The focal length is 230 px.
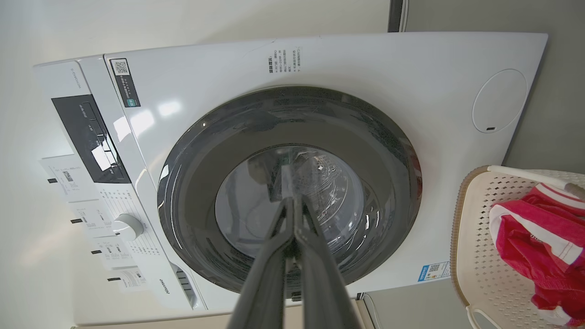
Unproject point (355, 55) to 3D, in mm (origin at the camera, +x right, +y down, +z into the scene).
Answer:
(87, -151, 308)

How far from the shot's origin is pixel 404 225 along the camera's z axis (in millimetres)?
454

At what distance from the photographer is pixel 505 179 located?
0.365m

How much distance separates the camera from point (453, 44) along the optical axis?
1.072 feet

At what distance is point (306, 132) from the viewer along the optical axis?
12.91 inches

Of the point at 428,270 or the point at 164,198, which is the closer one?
the point at 164,198

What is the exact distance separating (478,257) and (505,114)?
0.288 meters

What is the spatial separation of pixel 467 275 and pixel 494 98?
0.354 m

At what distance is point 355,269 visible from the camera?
0.509 metres

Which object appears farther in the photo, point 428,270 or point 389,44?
point 428,270

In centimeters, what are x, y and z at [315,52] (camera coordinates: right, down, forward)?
(3.0, -15.1, 29.9)

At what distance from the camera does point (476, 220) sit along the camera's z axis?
1.397ft

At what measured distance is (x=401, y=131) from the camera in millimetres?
359

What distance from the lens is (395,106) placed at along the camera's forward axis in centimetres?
36.0

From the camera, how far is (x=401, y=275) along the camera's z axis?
1.917 ft

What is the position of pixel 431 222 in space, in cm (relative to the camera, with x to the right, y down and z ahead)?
(30.9, 12.8, 49.7)

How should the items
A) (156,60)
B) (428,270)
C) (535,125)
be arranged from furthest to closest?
1. (428,270)
2. (535,125)
3. (156,60)

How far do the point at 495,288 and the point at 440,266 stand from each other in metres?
0.148

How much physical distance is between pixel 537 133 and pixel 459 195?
195 mm

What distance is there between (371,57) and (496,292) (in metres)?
0.520

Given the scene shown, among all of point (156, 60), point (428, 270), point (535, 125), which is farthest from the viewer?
point (428, 270)

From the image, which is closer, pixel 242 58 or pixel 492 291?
pixel 242 58

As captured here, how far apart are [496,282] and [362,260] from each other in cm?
26.6
